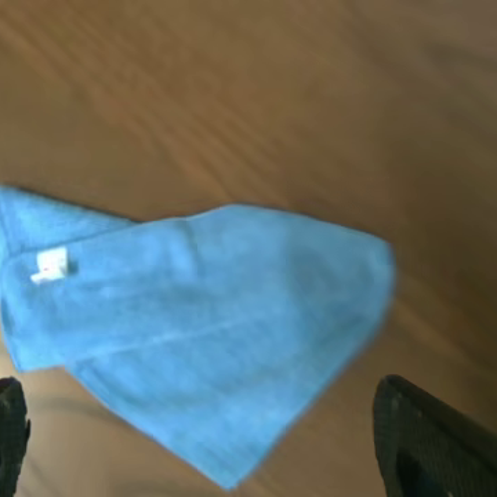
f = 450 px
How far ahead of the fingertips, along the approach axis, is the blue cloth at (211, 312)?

about 226 millimeters

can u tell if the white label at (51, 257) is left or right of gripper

left

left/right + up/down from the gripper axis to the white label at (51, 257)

left: 111 millimeters / down: 80 millimeters

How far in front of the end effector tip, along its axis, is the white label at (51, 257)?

about 237 millimeters

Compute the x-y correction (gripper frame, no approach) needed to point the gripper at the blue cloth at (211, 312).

right: 13 millimeters / down: 121 millimeters

